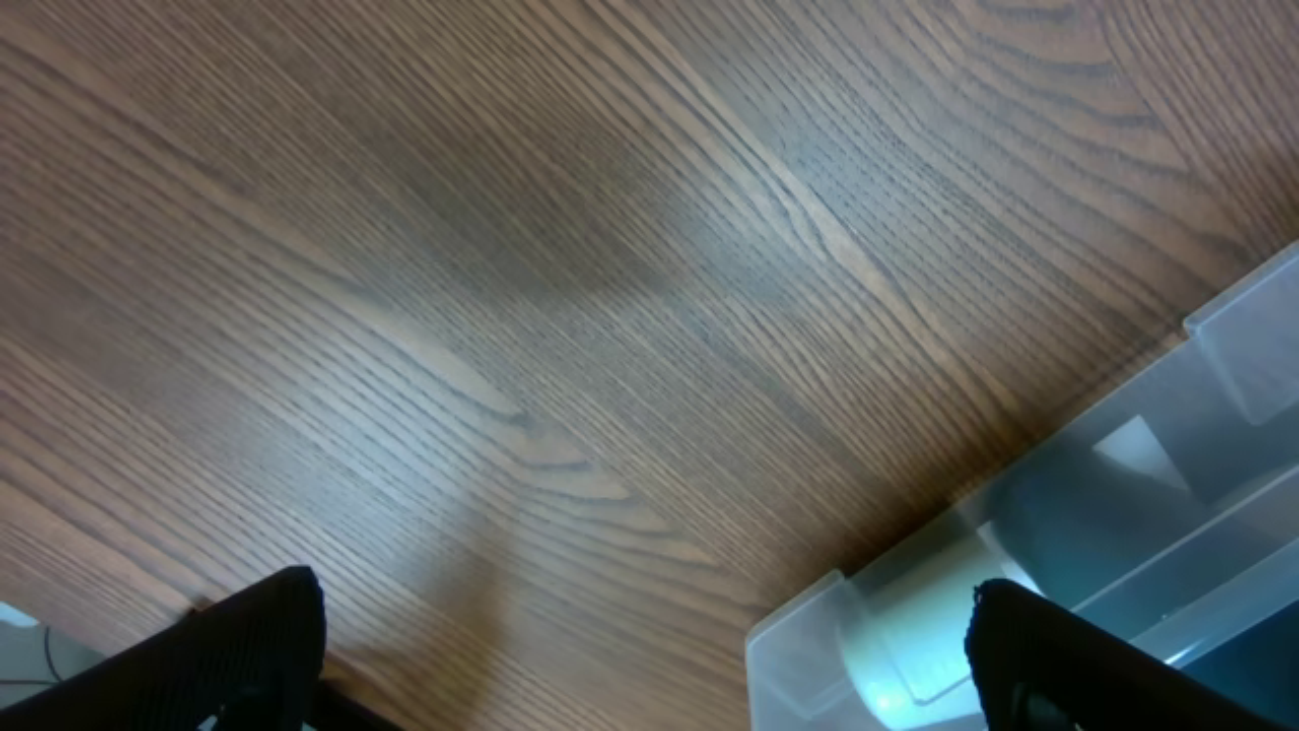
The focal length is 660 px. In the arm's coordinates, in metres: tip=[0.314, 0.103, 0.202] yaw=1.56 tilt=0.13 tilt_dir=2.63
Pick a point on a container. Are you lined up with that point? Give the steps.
Container: pixel (1157, 463)
Spot straight below the gripper: (623, 283)
Error right in the image ≈ 0.270 m
Error up in the image ≈ -0.091 m
Image right, in the arm's axes = (cos(yaw), sin(yaw)) = (cos(1.56), sin(1.56)) = (0.011, 1.000)
Image up, in the arm's axes = (-sin(yaw), cos(yaw)) = (-1.000, 0.011)
Move = error right × image right + error up × image up = 0.270 × (0.011, 1.000) + (-0.091) × (-1.000, 0.011) = (0.094, 0.269) m
New position = tip + move = (0.314, 0.103) + (0.094, 0.269) = (0.408, 0.372) m
Length of the move = √(0.094² + 0.269²) = 0.285 m
Lined up (within 0.02 m)? 0.285 ≥ 0.02, so no
